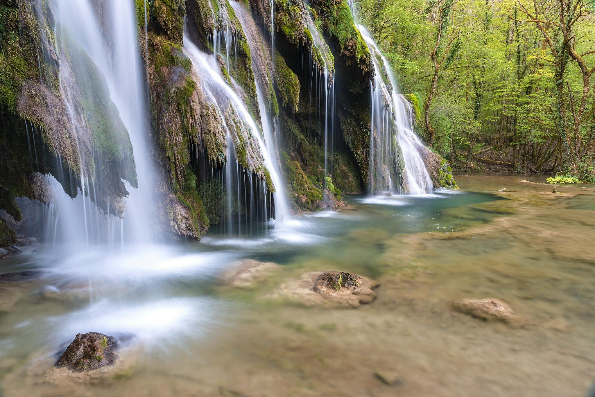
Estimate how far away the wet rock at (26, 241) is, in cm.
589.5
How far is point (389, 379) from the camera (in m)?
2.660
